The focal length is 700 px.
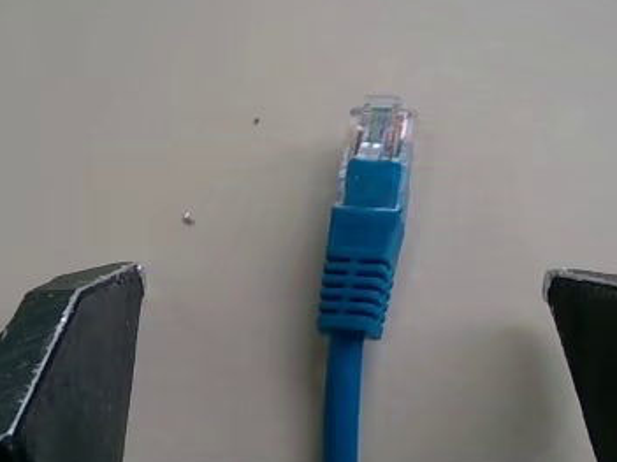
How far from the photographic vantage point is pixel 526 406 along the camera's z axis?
106 mm

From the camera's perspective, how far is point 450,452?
0.102m

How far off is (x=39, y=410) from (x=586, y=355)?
6.8 centimetres

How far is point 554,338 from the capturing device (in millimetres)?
111

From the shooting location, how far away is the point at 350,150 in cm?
12.3

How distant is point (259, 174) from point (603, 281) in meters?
0.064

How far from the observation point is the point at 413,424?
0.104m

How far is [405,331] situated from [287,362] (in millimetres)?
20

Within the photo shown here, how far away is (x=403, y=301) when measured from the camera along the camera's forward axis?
0.115 m

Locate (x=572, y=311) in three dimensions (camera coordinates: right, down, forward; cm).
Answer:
(3.6, 1.1, 9.4)

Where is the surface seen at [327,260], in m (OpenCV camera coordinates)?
(0.003, 0.005, 0.111)

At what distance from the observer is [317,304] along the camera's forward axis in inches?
4.52

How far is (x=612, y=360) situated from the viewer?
8.4cm

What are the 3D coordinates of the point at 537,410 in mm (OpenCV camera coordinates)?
(35, 27, 105)

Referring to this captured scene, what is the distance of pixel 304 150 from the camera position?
131 mm

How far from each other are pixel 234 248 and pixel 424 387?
0.130ft
